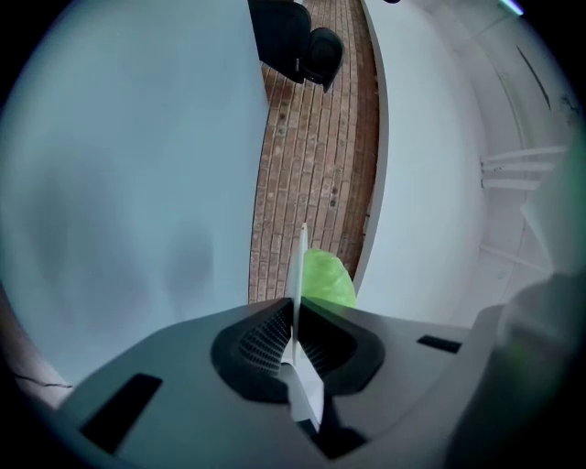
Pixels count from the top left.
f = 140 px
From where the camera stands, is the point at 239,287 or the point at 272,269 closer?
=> The point at 239,287, by the look of it.
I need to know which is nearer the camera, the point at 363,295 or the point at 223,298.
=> The point at 223,298 is closest.
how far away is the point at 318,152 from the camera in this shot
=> I'd estimate 27.2 inches.
